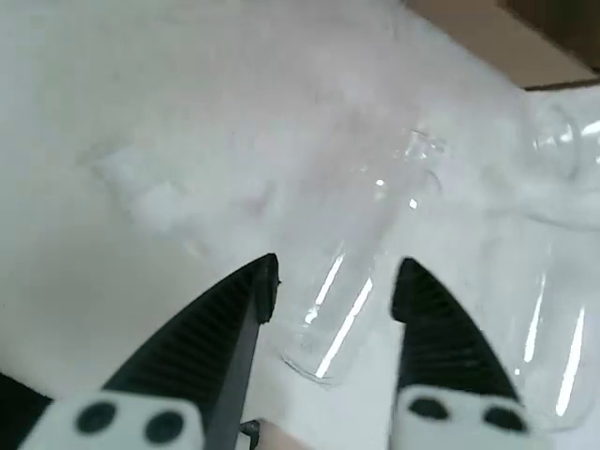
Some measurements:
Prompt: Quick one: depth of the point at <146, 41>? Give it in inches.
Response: The depth is 7in.

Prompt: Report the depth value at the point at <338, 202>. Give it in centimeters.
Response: Approximately 20cm.

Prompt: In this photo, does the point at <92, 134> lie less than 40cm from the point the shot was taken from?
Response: yes

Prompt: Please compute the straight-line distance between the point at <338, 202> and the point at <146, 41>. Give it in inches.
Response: It's about 4in.

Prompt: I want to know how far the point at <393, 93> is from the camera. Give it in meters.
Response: Roughly 0.19m.

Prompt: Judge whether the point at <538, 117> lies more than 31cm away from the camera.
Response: no

